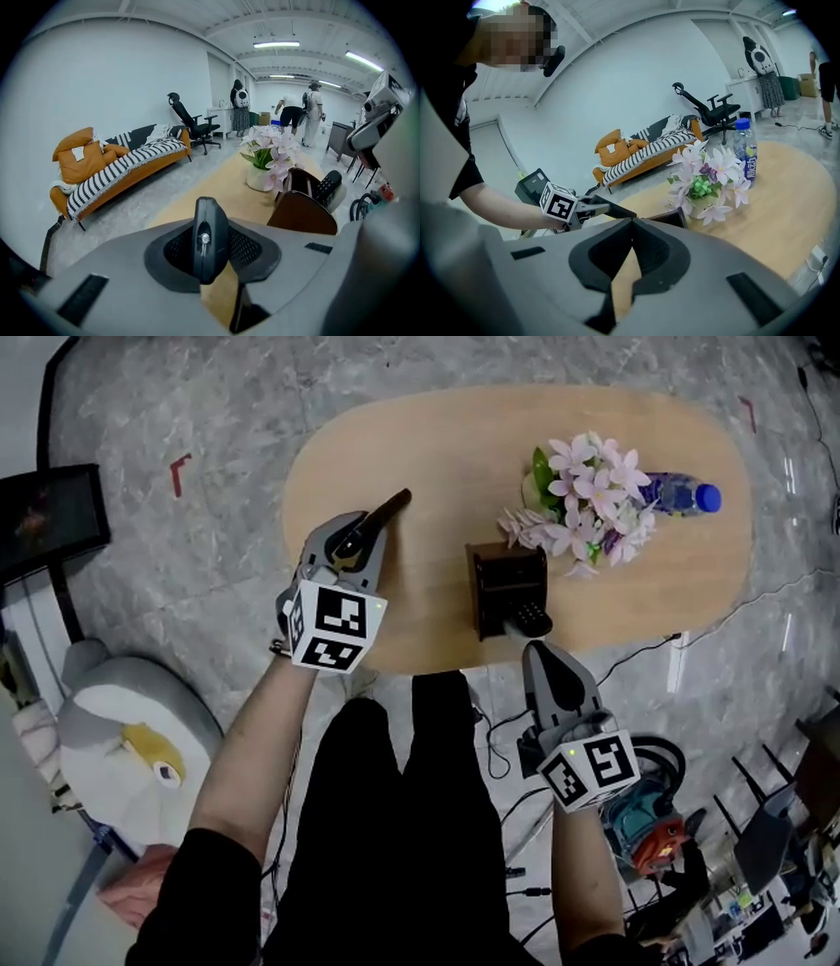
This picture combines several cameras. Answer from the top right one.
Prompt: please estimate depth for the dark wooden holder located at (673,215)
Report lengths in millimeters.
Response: 196 mm.

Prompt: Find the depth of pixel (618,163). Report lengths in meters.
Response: It's roughly 1.612 m from the lens.

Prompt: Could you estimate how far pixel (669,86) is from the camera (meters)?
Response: I'd say 1.372 m.

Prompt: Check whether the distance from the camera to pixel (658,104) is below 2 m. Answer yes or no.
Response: Yes.

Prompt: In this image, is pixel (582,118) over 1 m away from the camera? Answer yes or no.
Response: Yes.

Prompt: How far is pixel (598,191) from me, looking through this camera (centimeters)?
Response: Somewhere near 217.5 cm.

